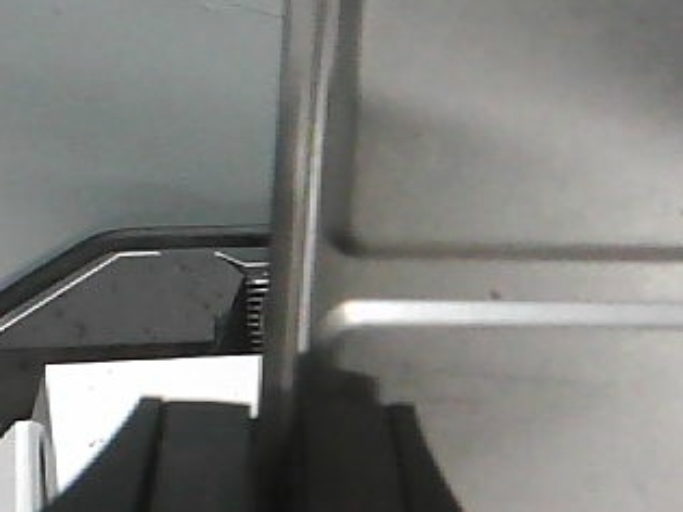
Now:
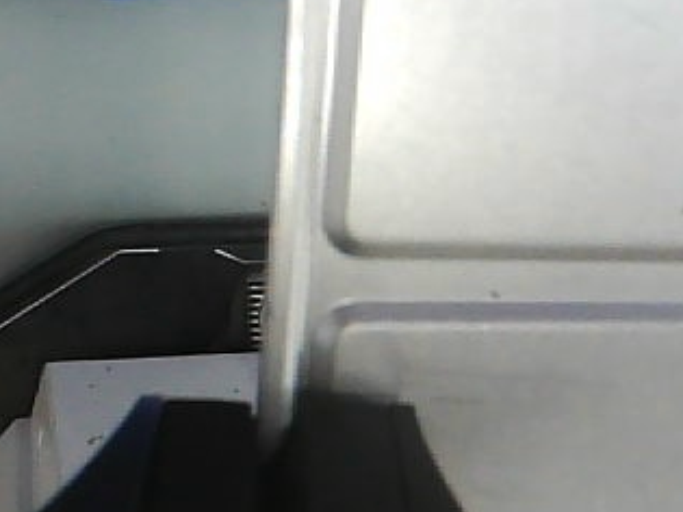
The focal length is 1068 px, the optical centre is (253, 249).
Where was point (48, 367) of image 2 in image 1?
[49, 370]
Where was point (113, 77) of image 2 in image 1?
[124, 77]
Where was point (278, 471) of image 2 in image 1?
on the gripper
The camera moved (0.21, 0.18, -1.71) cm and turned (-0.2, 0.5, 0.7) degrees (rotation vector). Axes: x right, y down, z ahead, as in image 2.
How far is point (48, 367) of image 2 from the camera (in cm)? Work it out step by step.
Match in image 1: (49, 370)
Lens distortion: small
With the camera's turn undone = (49, 370) rotated by (0.2, -0.5, -0.7) degrees = (41, 369)
Disparity in x = 41 - 48 = -7 px, too small to triangulate
Depth by eye ~ 96.3 cm
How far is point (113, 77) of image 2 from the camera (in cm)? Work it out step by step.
Match in image 1: (124, 77)
Lens distortion: small
With the camera's turn undone = (124, 77) rotated by (0.2, -0.5, -0.7) degrees = (112, 75)
Disparity in y = 75 - 77 = -2 px, too small to triangulate
Depth by eye ~ 93.3 cm
